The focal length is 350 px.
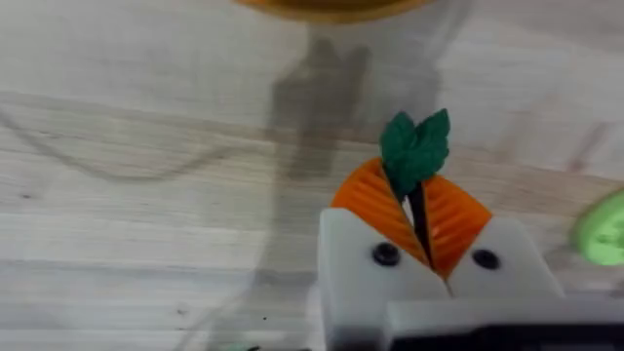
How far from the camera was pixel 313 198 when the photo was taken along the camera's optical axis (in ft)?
0.879

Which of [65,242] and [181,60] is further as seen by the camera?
[65,242]

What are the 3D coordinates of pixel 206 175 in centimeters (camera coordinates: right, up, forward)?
(-7.1, 0.2, 24.6)

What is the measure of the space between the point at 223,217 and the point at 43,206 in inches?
4.72

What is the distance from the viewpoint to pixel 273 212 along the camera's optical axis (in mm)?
269

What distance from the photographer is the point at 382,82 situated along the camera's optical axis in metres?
0.227

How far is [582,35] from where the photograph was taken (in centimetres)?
22.7

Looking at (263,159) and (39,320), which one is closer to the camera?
(263,159)

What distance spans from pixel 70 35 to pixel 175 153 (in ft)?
0.278

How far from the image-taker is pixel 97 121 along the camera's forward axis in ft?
0.713

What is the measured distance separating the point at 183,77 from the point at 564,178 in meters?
0.298

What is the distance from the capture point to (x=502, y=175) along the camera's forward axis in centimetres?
28.0

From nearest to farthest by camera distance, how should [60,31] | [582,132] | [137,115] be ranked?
[60,31]
[137,115]
[582,132]

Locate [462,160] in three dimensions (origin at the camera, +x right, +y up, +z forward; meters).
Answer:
(0.115, 0.014, 0.267)

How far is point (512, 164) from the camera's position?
0.274 m

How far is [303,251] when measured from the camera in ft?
0.961

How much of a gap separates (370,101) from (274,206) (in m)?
0.103
